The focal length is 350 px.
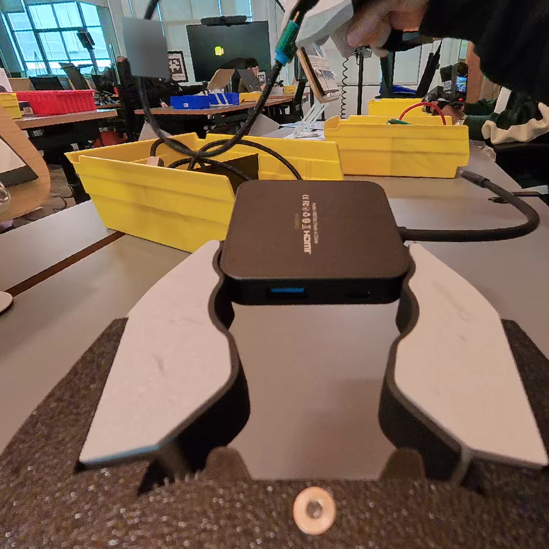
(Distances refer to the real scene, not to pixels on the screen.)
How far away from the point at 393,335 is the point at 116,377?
22.5cm

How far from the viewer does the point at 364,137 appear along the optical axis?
2.214ft

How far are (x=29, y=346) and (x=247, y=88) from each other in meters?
4.800

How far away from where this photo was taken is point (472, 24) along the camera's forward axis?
0.324 meters

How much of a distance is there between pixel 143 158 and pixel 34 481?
21.85 inches

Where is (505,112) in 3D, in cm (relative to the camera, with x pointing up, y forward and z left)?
(44.3, 86.1, -63.2)

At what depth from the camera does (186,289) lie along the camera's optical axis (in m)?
0.103

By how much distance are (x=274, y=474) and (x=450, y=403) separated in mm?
142

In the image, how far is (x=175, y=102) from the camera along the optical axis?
10.687 feet

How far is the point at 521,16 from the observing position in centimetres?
30.0

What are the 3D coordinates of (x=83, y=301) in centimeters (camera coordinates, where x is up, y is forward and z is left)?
(-2.5, 35.0, 17.4)

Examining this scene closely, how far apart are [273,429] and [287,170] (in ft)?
1.316

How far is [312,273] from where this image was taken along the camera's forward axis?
105 millimetres

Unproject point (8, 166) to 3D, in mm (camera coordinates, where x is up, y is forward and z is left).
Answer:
(93, 327, 223)

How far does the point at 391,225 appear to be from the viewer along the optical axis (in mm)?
119

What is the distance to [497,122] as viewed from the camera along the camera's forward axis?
0.911 metres

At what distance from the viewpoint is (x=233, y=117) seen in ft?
11.878
